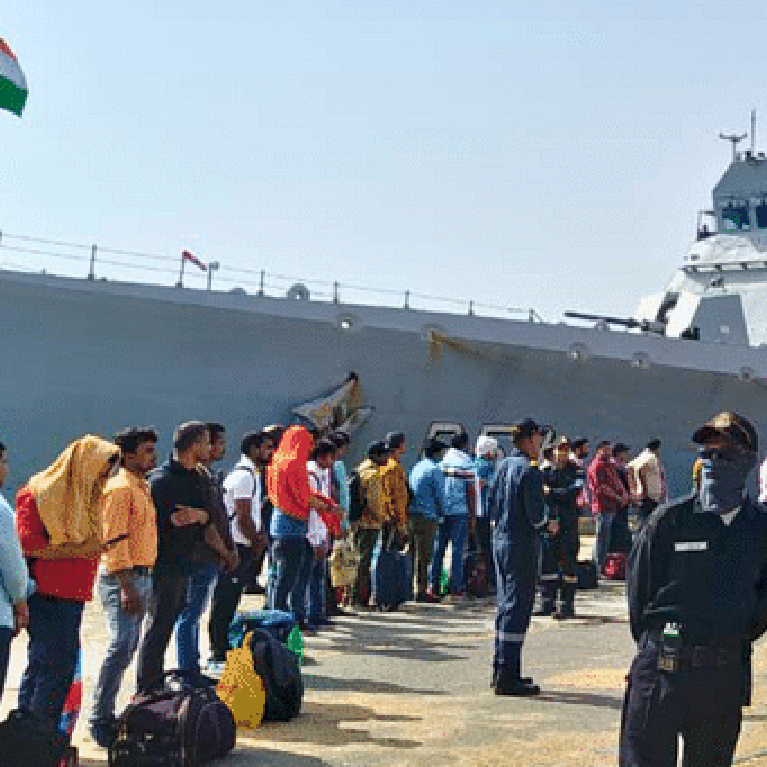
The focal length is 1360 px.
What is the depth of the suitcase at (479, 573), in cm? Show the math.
Opposite edges: (479, 554), (479, 598)
True span: about 37.9 cm
Span in pixels = 598 - 554 = 44 px
Distance = focal length * true span / span in pixels = 1360 * 37.9 / 44 = 1171.5 cm
